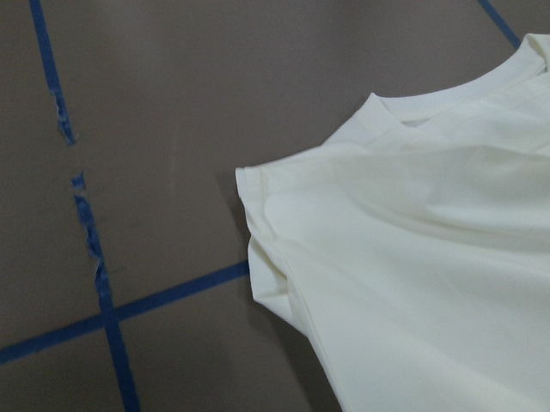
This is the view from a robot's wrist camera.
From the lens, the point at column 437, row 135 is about 324 millimeters away.
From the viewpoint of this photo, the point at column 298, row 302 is 268 millimeters away.
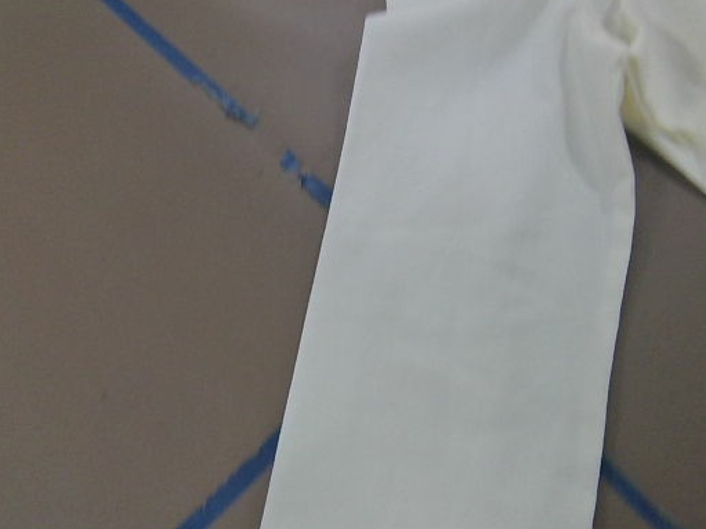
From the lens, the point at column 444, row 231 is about 309 millimeters away.
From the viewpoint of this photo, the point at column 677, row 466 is 242 millimeters away.
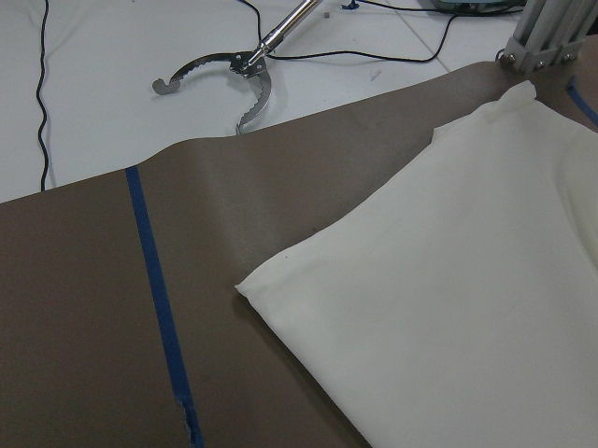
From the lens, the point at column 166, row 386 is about 271 millimeters away.
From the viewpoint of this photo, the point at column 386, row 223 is 327 millimeters away.
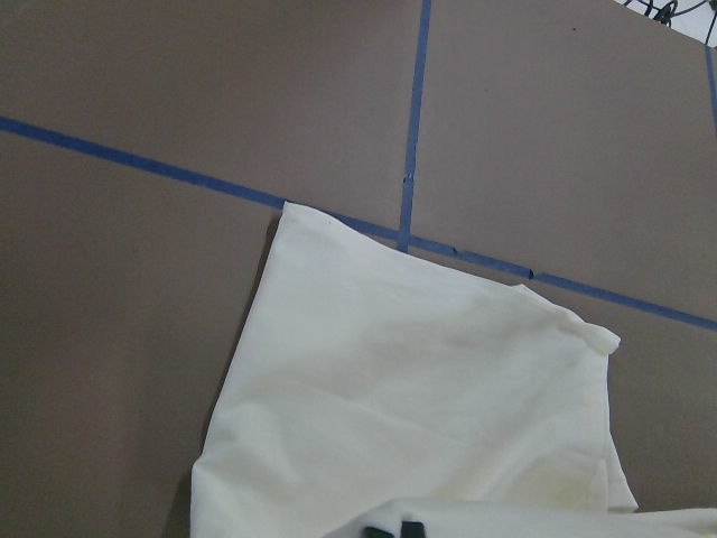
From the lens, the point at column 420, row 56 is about 512 millimeters away.
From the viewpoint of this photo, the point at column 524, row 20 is 585 millimeters away.
